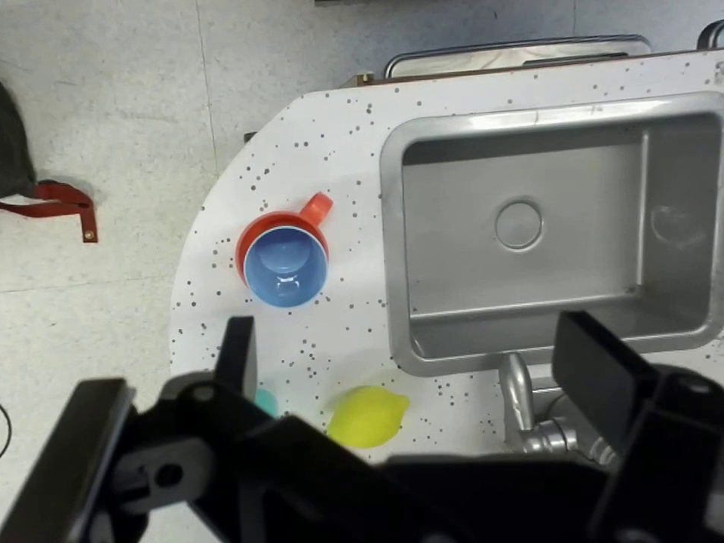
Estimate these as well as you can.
Q: Say the depth of the rectangular grey metal-look sink located at [395, 249]. [inches] Leave out the unit.
A: 15.3
Q: Give me the range from the camera to the spot at pixel [10, 424]. [inches] Leave out the unit.
A: 36.6
Q: Does the spot at pixel [139, 108] lie farther from the camera than the spot at pixel [465, 431]? (yes/no)
A: yes
Q: Which one's nearer, the white black-speckled bench located at [301, 161] or the spot at pixel [191, 390]?
A: spot at pixel [191, 390]
Q: Please compare the spot at pixel [449, 251] and the spot at pixel [256, 482] and say which is nearer to the camera.
A: spot at pixel [256, 482]
Q: Would the spot at pixel [87, 246] be more than 50 inches from the camera in this shot? (yes/no)
A: no
Q: I need the actual distance from the rectangular grey metal-look sink located at [395, 249] to the white black-speckled bench located at [301, 161], not the on-screen one. [inches] Leave out the unit.
A: 3.5
